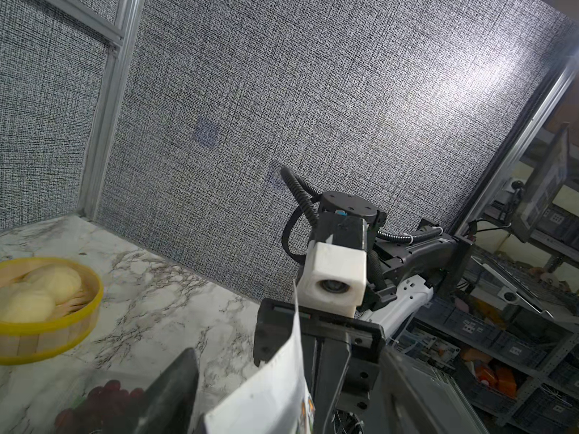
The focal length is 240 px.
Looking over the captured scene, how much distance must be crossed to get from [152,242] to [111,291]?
0.262 metres

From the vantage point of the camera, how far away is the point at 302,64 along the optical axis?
0.611 meters

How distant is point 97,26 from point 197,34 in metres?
0.209

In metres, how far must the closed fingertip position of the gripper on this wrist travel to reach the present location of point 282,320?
0.071

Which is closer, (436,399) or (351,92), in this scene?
(436,399)

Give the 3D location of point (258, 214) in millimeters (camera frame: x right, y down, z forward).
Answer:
(-88, -6, 705)

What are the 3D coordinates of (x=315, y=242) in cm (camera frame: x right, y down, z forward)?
(1.8, 1.7, 16.9)

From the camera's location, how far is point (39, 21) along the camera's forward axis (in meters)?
0.441

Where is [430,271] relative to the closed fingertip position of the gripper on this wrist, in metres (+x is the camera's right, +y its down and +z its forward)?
(0.240, 0.034, 0.319)

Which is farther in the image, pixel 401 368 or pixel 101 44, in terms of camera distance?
pixel 101 44

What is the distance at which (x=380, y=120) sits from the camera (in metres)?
0.630

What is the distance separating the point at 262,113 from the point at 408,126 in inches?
14.84

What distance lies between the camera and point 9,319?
1.008 ft

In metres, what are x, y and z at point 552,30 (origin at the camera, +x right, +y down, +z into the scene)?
(0.598, -0.398, 0.572)

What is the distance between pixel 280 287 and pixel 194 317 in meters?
0.288

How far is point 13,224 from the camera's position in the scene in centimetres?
52.7

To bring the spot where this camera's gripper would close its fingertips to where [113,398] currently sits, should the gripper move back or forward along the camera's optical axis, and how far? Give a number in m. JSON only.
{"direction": "forward", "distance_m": 0.191}

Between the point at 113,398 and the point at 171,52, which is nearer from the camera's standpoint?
the point at 113,398

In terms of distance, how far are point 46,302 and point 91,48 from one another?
1.730ft

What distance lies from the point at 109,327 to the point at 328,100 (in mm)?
661

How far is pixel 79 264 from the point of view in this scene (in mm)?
436

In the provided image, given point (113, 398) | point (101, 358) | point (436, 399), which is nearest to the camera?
point (436, 399)

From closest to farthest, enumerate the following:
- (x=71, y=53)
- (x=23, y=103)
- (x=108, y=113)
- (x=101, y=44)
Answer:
1. (x=23, y=103)
2. (x=71, y=53)
3. (x=101, y=44)
4. (x=108, y=113)

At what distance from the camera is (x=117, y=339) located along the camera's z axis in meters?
0.414

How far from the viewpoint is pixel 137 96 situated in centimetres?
64.0

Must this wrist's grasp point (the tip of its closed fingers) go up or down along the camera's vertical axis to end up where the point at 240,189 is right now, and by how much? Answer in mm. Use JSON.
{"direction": "up", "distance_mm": 124}

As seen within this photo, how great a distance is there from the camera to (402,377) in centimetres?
7.0
